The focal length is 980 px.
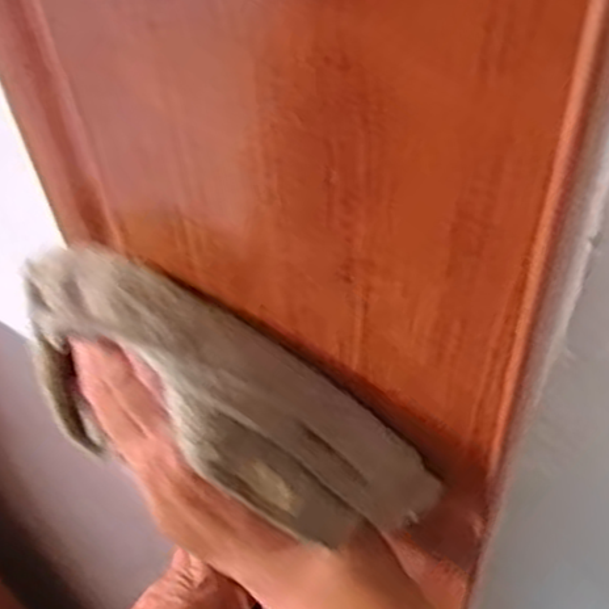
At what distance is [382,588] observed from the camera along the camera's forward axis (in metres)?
0.40

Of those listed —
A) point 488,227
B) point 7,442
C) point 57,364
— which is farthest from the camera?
point 7,442

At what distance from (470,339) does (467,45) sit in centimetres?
11.6

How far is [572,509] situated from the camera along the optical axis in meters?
0.43

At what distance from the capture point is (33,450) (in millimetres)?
711

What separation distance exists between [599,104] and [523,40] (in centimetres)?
2.3

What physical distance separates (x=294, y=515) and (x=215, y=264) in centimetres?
10.2

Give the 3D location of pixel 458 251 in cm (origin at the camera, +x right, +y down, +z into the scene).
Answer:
(4.6, -1.6, 29.3)

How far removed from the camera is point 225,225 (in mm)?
340

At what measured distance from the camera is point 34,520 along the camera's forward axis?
740mm

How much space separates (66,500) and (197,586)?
0.18m

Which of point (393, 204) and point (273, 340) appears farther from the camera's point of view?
point (273, 340)

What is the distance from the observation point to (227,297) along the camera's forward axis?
1.220 ft

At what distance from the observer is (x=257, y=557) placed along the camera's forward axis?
1.370ft

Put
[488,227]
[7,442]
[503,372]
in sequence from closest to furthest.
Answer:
[488,227], [503,372], [7,442]

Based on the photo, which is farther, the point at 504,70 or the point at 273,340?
the point at 273,340

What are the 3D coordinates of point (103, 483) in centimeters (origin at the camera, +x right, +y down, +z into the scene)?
(-15.1, 13.5, 74.1)

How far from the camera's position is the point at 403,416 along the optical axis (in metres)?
0.39

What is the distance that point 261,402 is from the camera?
37.0 centimetres

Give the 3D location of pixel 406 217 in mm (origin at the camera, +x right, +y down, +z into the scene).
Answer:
(30, -26, 292)

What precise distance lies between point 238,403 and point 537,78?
0.18 m

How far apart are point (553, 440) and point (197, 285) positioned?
0.505 ft

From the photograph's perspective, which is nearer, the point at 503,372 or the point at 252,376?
the point at 503,372
